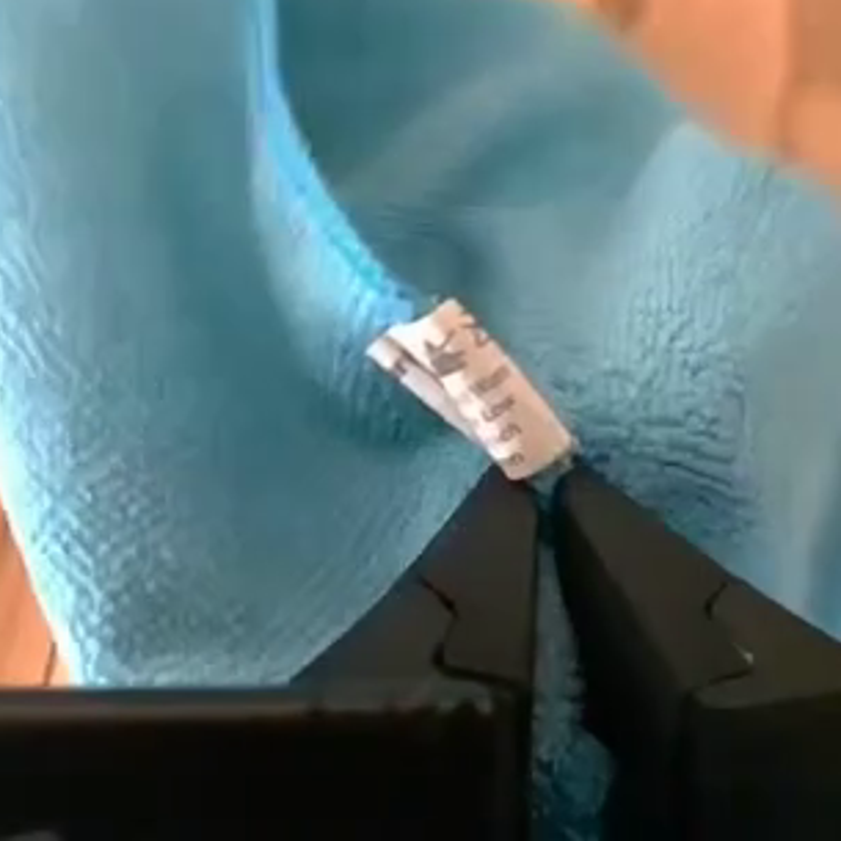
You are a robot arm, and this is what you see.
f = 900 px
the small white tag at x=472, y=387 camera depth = 109 mm.
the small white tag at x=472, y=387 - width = 11 mm.
